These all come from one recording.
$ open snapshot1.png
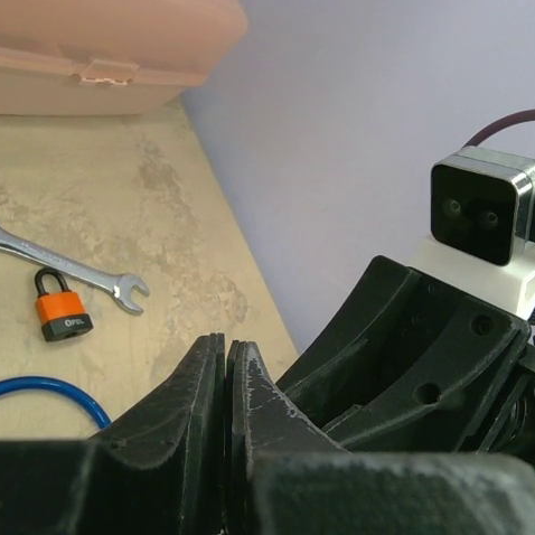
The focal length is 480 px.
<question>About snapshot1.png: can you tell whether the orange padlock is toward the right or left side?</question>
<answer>Left.</answer>
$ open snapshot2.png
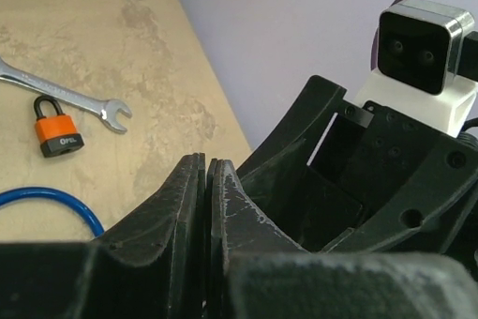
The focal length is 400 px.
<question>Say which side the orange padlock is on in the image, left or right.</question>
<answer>Left.</answer>
